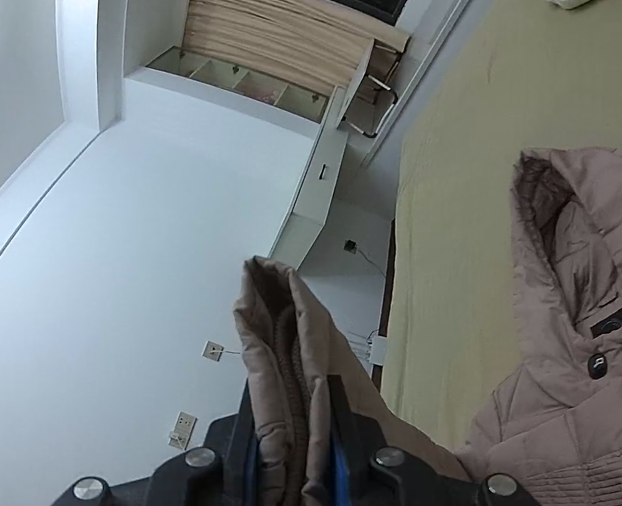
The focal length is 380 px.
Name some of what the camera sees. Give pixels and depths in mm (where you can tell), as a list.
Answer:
- tan bed (501, 65): 765 mm
- sleeve cuff (290, 415)

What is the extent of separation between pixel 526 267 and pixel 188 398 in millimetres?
1488

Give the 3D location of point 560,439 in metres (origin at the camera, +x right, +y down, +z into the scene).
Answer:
(0.259, 0.181, 0.283)

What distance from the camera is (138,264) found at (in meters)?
1.78

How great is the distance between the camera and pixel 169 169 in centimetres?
217.9

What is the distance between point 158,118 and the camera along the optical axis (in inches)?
87.52

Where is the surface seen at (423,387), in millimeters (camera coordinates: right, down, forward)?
(201, 233, 606)

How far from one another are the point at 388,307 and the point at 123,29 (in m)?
2.40

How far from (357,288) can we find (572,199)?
5.849ft

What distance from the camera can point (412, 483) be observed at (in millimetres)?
60

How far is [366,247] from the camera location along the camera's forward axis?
7.767 ft

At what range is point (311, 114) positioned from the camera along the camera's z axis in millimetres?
2464

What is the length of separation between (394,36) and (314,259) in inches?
63.76

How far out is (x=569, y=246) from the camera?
376 millimetres

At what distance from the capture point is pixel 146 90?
6.913 ft

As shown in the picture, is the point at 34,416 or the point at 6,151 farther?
the point at 6,151

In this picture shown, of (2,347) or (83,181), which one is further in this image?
(83,181)
